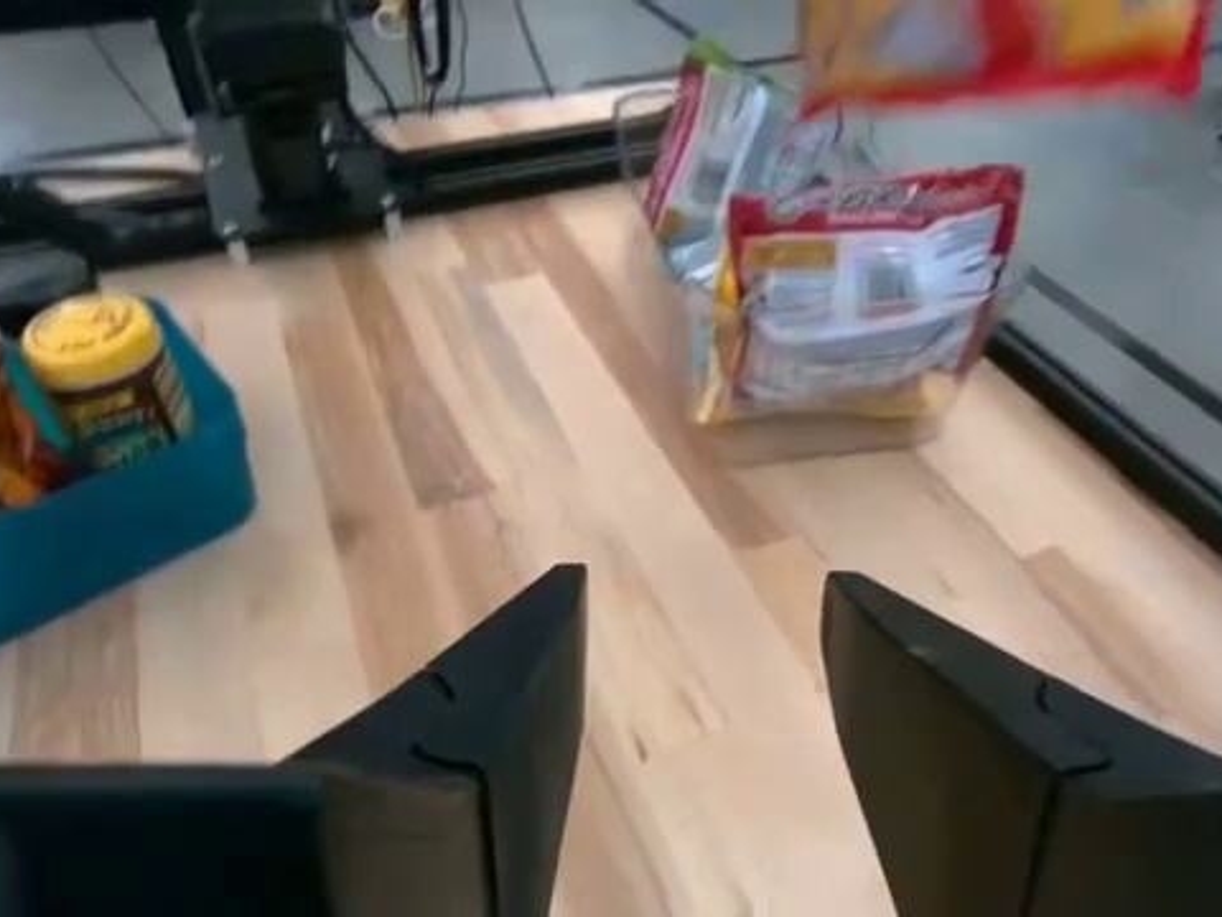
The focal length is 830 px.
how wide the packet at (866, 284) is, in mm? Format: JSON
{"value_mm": 140}
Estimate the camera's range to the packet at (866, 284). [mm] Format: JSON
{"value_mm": 374}
